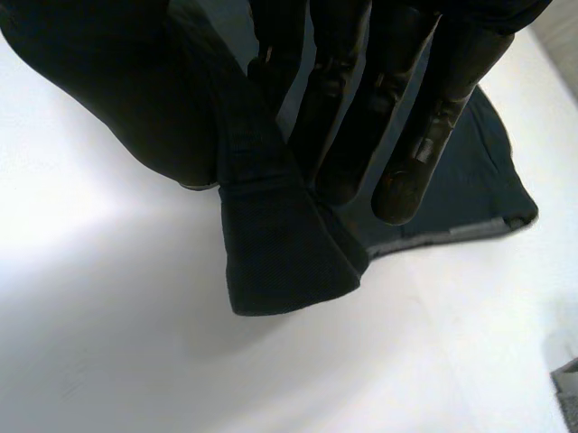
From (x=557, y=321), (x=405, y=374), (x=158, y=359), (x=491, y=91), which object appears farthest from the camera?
(x=491, y=91)

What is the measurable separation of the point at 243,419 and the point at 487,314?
9.24 inches

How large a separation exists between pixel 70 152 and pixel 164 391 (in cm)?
14.7

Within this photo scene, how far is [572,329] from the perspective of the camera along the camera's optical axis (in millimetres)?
358

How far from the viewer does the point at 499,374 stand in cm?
29.3

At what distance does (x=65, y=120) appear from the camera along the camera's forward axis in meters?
0.21

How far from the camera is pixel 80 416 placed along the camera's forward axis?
16.7 cm

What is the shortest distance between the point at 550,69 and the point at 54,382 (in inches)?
31.26

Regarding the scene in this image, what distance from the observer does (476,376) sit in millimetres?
281

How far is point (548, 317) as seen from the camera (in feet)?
1.15

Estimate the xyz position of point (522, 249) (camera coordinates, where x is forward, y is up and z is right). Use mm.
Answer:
(372, -38, 250)

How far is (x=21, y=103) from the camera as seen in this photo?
0.21 metres

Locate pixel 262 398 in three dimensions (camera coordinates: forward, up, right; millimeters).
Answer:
(205, -107, -14)

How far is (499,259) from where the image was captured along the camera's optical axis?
1.147 feet

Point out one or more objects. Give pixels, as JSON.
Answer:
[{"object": "garment", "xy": [281, 253]}]

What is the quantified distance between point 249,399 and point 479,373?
0.20m

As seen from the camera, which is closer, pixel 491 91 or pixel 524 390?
pixel 524 390

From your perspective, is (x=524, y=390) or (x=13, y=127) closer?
(x=13, y=127)
